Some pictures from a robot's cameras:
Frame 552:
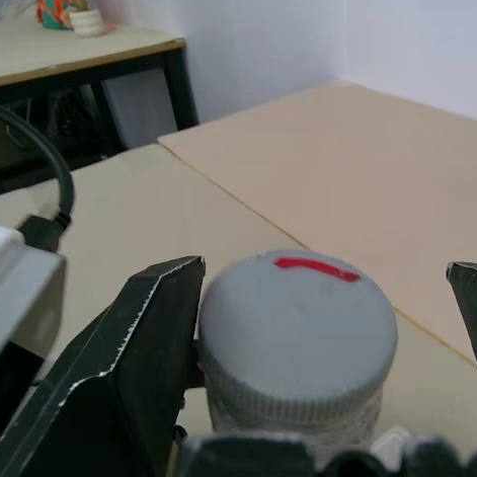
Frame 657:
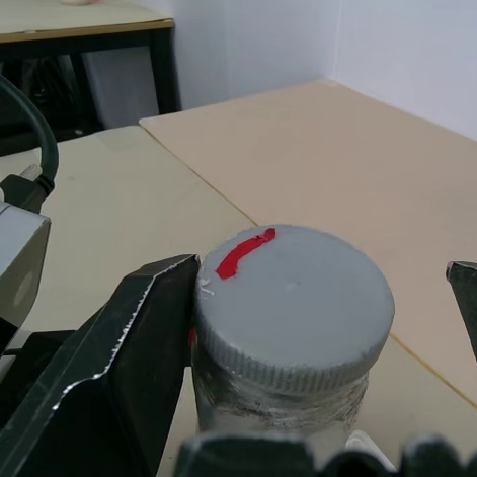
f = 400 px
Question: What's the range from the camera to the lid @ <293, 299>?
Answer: 8.0 cm

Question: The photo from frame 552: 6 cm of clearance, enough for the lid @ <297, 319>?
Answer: yes

